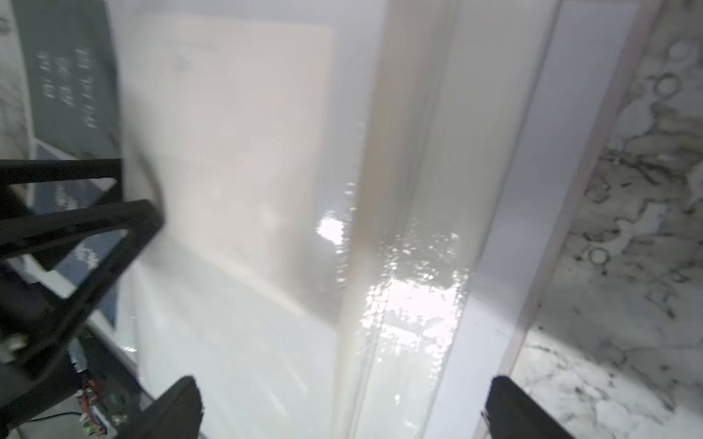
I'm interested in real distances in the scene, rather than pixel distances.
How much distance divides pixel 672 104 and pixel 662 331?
5.9 cm

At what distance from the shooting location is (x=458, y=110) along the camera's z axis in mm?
102

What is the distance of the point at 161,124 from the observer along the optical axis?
14.1 centimetres

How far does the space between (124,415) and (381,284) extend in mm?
308

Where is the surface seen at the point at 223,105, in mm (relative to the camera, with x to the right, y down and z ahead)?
(-48, -40, 121)

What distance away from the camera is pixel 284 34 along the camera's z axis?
0.103 meters

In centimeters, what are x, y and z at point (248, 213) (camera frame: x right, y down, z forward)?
(-4.1, -0.2, 12.7)

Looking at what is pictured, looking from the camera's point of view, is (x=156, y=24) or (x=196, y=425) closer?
(x=196, y=425)

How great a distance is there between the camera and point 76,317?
137 mm

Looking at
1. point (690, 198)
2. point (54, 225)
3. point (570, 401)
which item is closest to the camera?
point (690, 198)

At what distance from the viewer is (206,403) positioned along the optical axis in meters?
0.200

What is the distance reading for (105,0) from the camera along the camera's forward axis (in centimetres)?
17.9

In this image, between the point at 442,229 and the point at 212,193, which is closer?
the point at 442,229

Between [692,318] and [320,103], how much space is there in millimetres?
122

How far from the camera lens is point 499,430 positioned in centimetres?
9.2

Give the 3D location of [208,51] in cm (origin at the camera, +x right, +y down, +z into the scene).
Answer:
(-5.4, -5.9, 12.0)

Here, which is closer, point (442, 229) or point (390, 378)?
point (442, 229)

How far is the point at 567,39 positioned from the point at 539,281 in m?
0.068

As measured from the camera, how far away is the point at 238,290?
142 mm

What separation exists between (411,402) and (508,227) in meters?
0.080

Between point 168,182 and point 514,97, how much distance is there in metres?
0.143

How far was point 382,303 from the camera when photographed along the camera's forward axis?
13.2 cm

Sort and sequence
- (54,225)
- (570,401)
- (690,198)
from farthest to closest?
(54,225)
(570,401)
(690,198)
